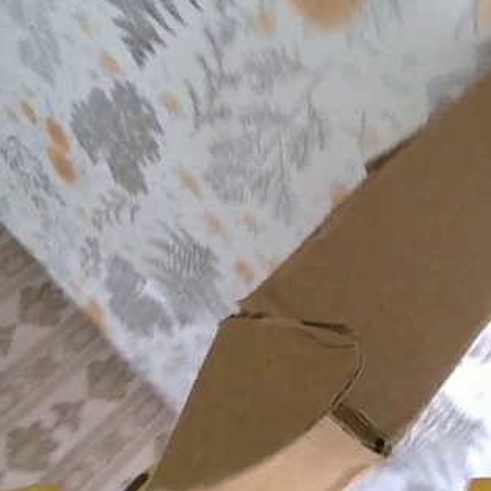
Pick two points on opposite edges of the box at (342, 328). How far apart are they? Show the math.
Physical span ≈ 4.8 cm
Edge pixels: (273, 274), (430, 397)
Span in pixels = √((430 - 273)² + (397 - 274)²) = 199 px
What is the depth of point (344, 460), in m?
0.161
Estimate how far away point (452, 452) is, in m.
0.428
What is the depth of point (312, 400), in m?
0.123
